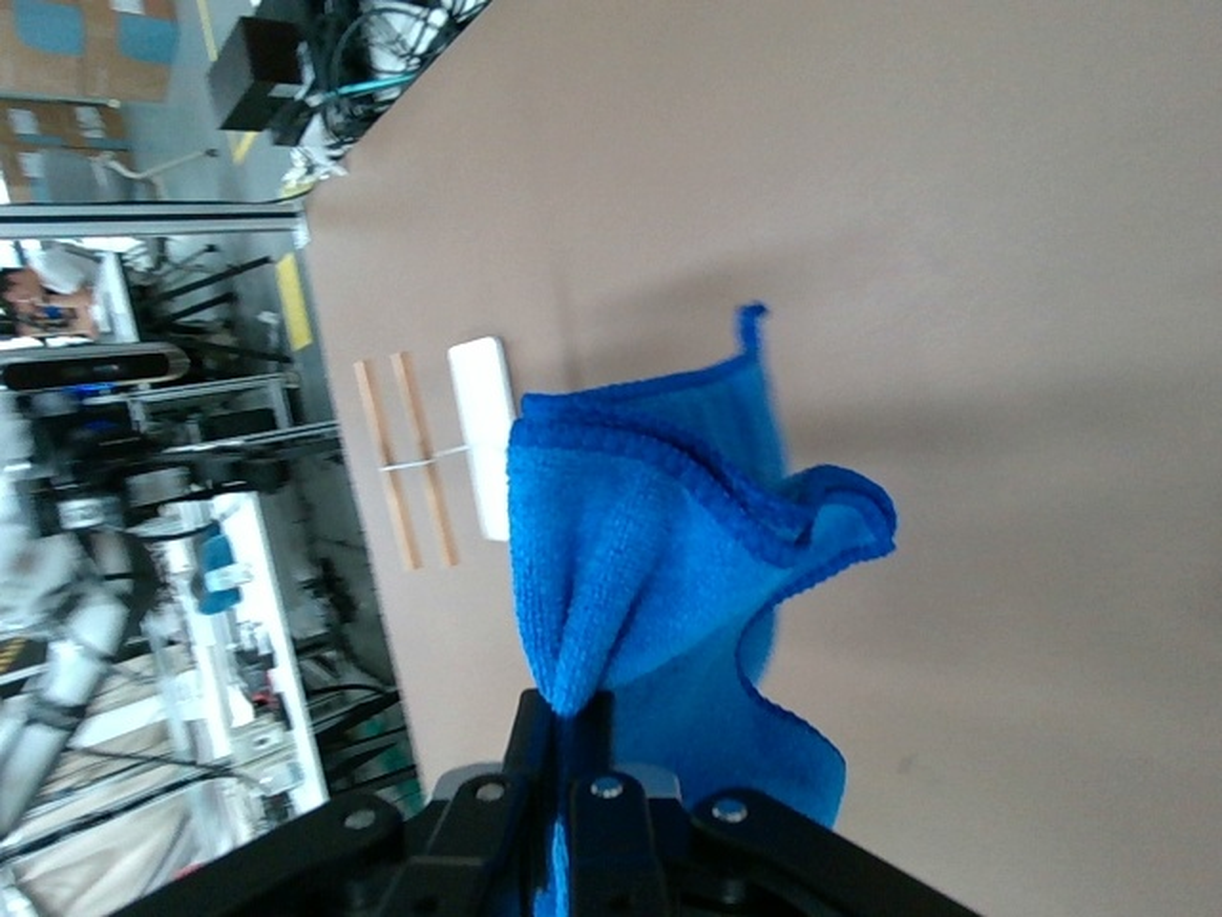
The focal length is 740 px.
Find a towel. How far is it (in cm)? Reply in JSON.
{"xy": [663, 530], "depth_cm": 14.7}
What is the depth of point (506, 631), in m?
0.979
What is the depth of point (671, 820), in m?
0.115
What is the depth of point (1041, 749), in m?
0.441
